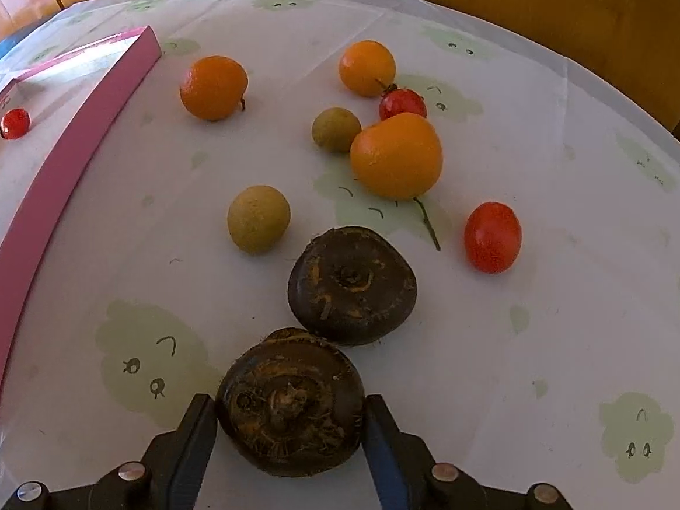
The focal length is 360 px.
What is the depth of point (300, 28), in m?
0.222
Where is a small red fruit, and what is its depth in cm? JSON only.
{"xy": [494, 230], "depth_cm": 12.3}
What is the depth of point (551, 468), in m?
0.104
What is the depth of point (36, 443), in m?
0.126
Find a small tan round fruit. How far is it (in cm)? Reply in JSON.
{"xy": [260, 214], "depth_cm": 13.6}
